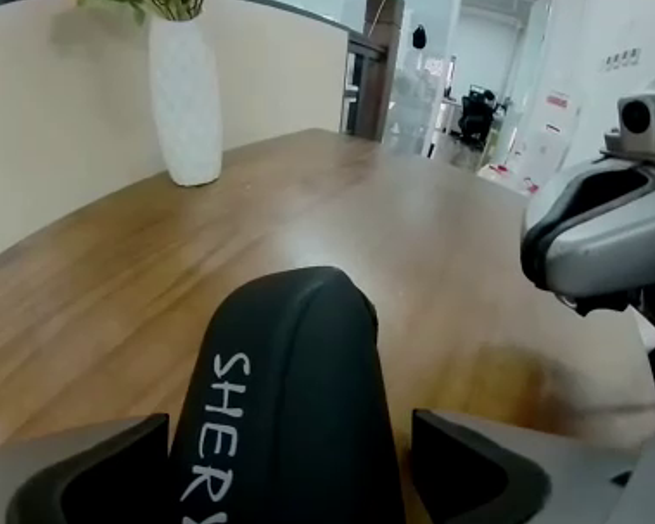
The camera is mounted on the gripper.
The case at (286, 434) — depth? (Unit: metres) 0.074 m, roughly.
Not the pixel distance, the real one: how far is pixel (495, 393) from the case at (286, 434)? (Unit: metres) Somewhere around 0.122 m.
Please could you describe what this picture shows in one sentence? A gripper holds a black item with white lettering over a curved wooden table, with a white vase, part of another robot arm at the right, and a bright office area in the background.
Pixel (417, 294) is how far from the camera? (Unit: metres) I'd estimate 0.182 m.
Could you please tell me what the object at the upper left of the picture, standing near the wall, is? It is a tall white textured vase with green stems in it.
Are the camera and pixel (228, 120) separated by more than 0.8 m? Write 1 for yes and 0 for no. 0
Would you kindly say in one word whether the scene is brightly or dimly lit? Brightly
